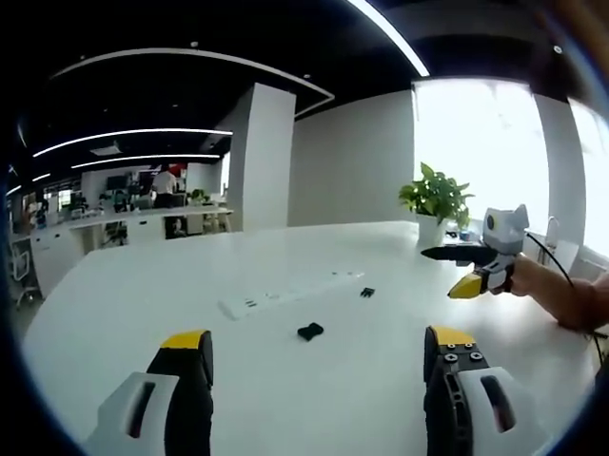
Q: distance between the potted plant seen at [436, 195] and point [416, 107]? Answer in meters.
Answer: 2.052 m
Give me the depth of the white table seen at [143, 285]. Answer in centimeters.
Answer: 28.8 cm
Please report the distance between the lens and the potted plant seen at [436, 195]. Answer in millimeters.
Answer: 730 mm
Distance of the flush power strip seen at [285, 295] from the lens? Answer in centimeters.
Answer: 33.3 cm
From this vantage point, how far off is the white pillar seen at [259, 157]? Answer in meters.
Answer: 2.353 m
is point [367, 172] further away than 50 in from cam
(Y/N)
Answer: Y
